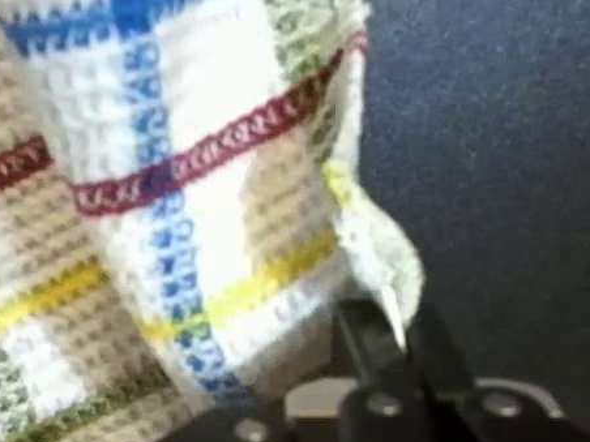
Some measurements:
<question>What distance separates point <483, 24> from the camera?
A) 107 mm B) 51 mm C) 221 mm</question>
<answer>C</answer>
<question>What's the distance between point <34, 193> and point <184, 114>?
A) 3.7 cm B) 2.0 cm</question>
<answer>A</answer>
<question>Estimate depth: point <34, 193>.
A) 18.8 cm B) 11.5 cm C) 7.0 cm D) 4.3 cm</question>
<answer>A</answer>
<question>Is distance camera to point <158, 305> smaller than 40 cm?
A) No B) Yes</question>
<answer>B</answer>
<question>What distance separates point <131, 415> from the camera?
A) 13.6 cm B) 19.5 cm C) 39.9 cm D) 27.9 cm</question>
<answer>B</answer>
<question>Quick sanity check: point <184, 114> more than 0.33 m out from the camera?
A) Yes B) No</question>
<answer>B</answer>
